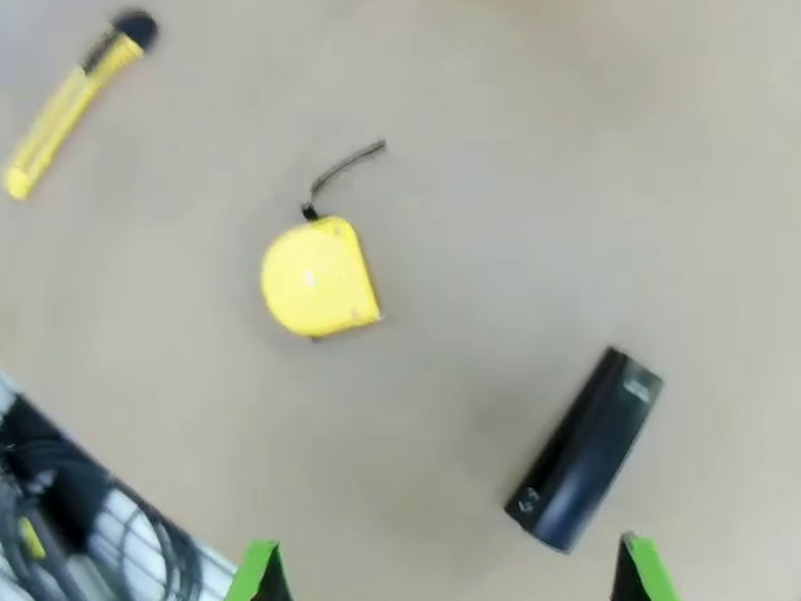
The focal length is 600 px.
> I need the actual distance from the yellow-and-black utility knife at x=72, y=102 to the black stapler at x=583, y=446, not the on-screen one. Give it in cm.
37.8
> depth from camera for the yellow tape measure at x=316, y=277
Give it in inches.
12.5
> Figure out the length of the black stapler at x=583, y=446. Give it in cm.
11.1
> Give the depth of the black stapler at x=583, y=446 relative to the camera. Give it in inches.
12.7
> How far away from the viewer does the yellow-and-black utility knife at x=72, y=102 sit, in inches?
12.1
